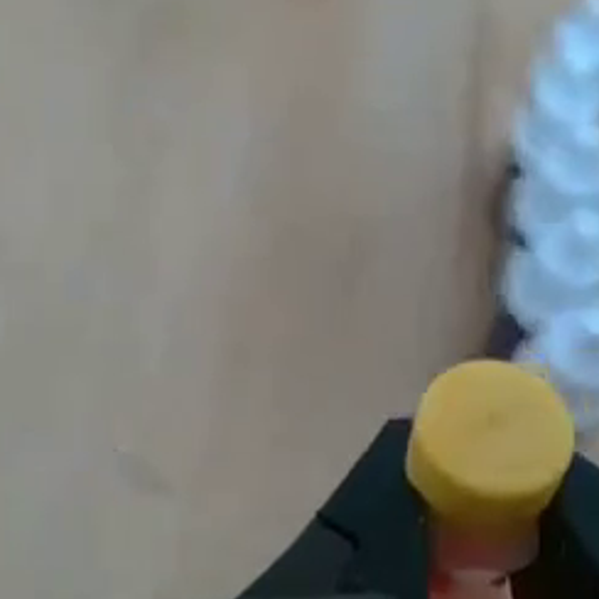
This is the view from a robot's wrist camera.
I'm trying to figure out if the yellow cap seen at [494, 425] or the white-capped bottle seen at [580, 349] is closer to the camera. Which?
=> the yellow cap
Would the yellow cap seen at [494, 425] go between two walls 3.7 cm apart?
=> yes
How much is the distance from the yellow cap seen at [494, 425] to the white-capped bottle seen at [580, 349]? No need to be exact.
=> about 5 cm
